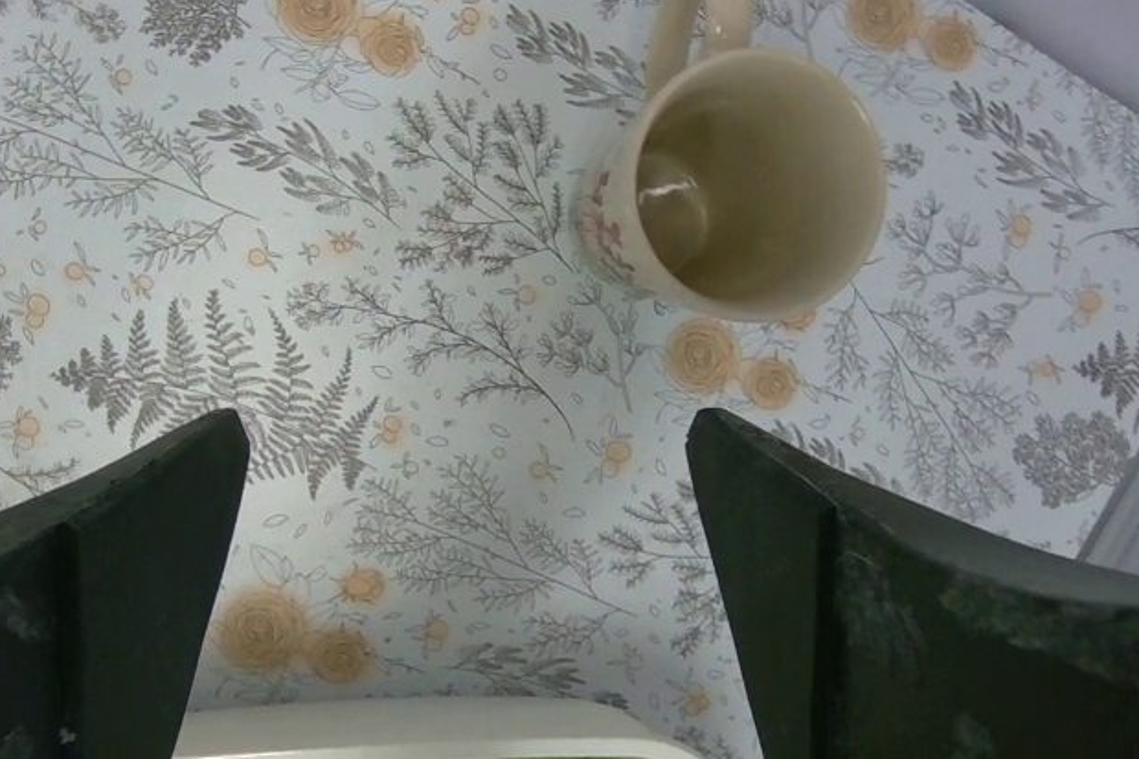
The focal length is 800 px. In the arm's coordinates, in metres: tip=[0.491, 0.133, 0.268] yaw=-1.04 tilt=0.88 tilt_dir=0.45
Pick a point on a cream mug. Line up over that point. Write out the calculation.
Cream mug: pixel (730, 203)
Spot straight below the gripper: (424, 365)
Error right in the image ~ 0.143 m
Error up in the image ~ 0.077 m
Image right, in the arm's axes = (cos(yaw), sin(yaw)) = (cos(-1.04), sin(-1.04)) = (0.506, -0.862)
Image up, in the arm's axes = (-sin(yaw), cos(yaw)) = (0.862, 0.506)
Move = error right * image right + error up * image up = 0.143 * (0.506, -0.862) + 0.077 * (0.862, 0.506) = (0.139, -0.084) m
Goal = tip + move = (0.491, 0.133) + (0.139, -0.084) = (0.630, 0.049) m
Distance to move = sqrt(0.139**2 + (-0.084)**2) = 0.162 m
Lined up already (within 0.02 m)? 0.162 >= 0.02, so no
